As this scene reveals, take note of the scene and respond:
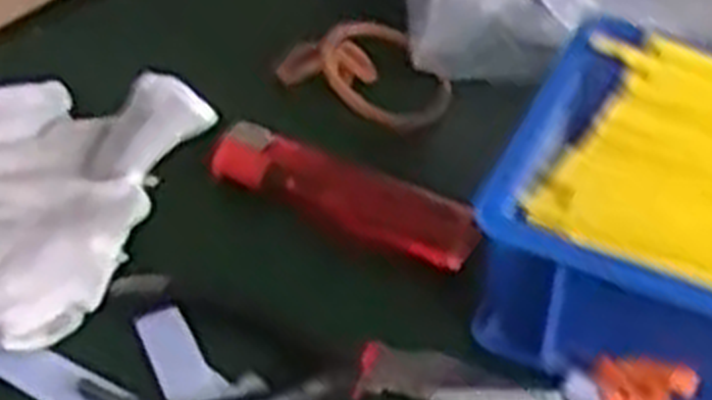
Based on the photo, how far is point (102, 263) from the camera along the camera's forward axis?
0.393m

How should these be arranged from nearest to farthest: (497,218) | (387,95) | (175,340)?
(497,218) → (175,340) → (387,95)

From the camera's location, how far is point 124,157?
0.408 meters

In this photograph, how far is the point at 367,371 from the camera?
14.78 inches

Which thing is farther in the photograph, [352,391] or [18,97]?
[18,97]

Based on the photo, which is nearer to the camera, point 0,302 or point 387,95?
point 0,302

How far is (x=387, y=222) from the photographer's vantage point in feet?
1.353

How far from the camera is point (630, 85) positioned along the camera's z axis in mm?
384

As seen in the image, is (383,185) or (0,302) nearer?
(0,302)

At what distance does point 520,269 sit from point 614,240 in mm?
26

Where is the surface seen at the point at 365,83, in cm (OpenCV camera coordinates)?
(0.3, -4.0, 46.3)

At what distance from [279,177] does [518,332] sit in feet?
0.299

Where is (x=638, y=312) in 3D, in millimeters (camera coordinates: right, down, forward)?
(75, 30, 363)

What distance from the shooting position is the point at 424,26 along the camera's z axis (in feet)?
1.498

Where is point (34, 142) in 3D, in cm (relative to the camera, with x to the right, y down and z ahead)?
(-10.0, -1.8, 41.9)

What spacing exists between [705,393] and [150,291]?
15.9 cm

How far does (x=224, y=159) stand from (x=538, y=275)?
114 millimetres

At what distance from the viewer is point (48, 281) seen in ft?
1.252

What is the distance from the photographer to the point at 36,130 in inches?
16.65

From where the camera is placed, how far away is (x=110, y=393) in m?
0.375

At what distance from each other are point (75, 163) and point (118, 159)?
1.8cm

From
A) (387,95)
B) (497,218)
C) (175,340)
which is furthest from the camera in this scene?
(387,95)

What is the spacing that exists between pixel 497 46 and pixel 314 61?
2.49 inches
